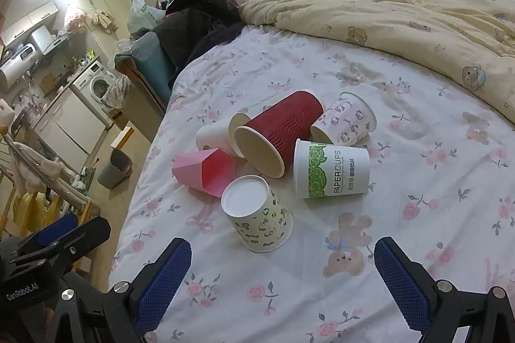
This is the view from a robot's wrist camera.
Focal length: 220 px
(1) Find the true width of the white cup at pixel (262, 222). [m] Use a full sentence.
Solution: The real-world width of the white cup at pixel (262, 222) is close to 0.055m.
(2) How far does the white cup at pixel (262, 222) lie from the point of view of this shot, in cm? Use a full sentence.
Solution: The estimated depth of the white cup at pixel (262, 222) from the camera is 22.3cm.
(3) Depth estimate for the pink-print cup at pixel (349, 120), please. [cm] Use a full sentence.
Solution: Seen from the camera, the pink-print cup at pixel (349, 120) lies at a depth of 26.8cm.
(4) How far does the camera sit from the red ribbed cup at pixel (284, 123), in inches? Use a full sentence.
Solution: Seen from the camera, the red ribbed cup at pixel (284, 123) lies at a depth of 11.0in.
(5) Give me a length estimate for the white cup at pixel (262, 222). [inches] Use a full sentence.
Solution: The span of the white cup at pixel (262, 222) along its longest direction is 3.6in.
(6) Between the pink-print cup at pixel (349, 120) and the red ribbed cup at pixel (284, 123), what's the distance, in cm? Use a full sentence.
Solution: The 3D distance between the pink-print cup at pixel (349, 120) and the red ribbed cup at pixel (284, 123) comes to 8.3cm.
